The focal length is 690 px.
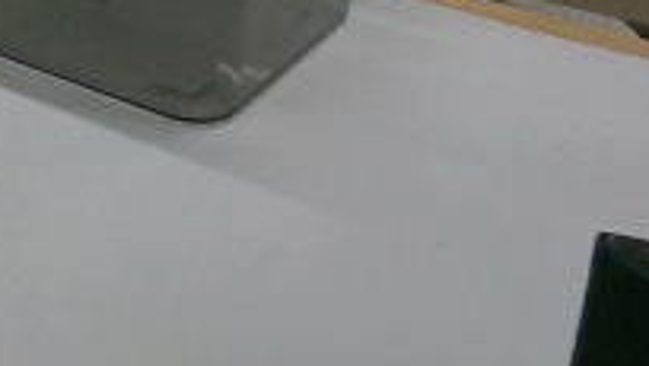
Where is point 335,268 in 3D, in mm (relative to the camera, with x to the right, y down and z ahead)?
(3, 27, 217)

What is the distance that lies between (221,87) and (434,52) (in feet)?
0.461

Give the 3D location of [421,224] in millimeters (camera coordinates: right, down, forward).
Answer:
(32, 14, 245)

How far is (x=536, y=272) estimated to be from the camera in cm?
23.4

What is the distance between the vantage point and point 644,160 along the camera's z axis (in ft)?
1.009

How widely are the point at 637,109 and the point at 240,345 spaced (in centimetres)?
24.2

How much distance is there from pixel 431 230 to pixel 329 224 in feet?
0.113

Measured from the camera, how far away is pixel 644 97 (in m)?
0.361

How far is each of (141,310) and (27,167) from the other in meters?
0.080

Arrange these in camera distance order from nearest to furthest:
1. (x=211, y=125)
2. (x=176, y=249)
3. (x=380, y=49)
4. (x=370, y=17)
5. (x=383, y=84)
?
(x=176, y=249)
(x=211, y=125)
(x=383, y=84)
(x=380, y=49)
(x=370, y=17)

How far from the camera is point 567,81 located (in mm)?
363

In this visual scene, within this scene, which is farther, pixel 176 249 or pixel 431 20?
pixel 431 20

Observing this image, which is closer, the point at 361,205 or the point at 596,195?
the point at 361,205

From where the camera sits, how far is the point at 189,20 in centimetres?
24.6

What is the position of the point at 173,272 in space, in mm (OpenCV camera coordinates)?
(-45, 27, 202)

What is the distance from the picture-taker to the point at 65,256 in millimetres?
199

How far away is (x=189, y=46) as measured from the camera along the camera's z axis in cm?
25.2

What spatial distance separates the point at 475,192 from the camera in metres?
0.267

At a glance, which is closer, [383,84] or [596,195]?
[596,195]

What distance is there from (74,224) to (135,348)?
5.5 centimetres

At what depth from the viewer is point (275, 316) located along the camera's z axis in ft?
0.643

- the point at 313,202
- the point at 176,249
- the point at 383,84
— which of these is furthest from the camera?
the point at 383,84

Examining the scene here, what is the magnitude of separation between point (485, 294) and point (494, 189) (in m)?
0.060
